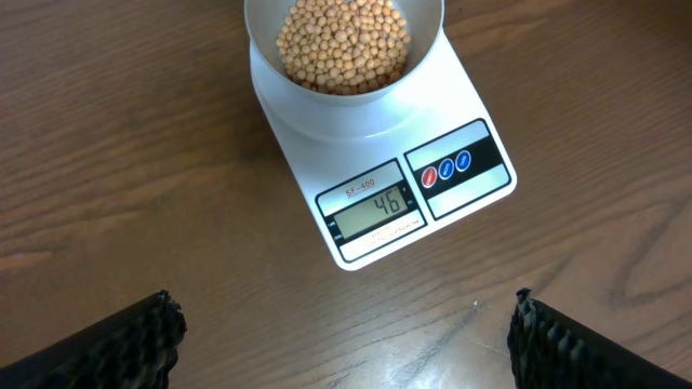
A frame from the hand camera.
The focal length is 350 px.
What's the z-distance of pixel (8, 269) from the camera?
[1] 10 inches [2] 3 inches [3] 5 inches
[1] 10 inches
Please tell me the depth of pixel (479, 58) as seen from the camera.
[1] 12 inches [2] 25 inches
[1] 12 inches
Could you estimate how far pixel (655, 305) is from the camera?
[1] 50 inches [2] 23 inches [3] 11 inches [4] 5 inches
[3] 11 inches
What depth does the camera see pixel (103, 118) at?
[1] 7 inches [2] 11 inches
[2] 11 inches
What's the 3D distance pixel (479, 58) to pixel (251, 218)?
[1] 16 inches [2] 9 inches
[2] 9 inches
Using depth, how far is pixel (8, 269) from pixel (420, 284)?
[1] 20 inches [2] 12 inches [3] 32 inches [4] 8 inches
[2] 12 inches
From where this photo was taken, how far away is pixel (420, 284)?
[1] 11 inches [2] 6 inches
[1] 11 inches
